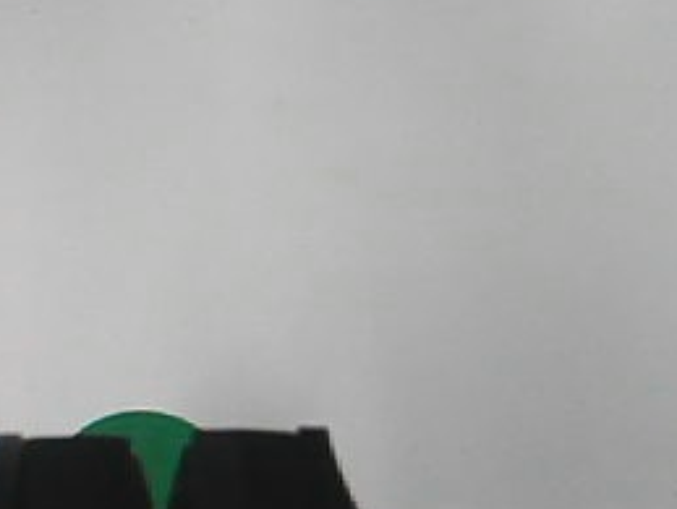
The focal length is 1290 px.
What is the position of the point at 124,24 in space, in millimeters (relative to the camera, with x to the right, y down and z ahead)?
(-74, -80, 440)

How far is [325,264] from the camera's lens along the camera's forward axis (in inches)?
15.22

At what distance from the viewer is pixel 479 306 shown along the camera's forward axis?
0.385 m

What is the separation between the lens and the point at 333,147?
417mm

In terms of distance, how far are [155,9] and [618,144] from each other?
0.161 meters

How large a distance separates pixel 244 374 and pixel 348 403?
29 millimetres

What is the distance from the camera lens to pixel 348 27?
1.486 feet

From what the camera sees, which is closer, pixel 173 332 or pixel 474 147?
pixel 173 332

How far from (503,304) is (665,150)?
89 millimetres

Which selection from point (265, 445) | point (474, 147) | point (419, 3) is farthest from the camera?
point (419, 3)

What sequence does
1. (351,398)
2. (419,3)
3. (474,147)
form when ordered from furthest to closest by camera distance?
(419,3), (474,147), (351,398)

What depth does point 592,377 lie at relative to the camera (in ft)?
1.231

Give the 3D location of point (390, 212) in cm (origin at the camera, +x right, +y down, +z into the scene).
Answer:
(1.6, -1.3, 40.2)

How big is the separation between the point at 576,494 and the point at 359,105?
0.146 metres

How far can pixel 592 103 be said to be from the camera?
1.456 feet

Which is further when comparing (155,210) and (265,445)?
(155,210)

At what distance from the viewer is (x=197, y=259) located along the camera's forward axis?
0.382 metres

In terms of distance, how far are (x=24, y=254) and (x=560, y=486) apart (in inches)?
6.38

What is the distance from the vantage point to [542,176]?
16.53 inches

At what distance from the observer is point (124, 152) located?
40.3 centimetres

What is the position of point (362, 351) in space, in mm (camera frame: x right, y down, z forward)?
(6, 27, 370)

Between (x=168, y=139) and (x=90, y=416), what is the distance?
0.104 meters

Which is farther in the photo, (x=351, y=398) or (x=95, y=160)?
(x=95, y=160)
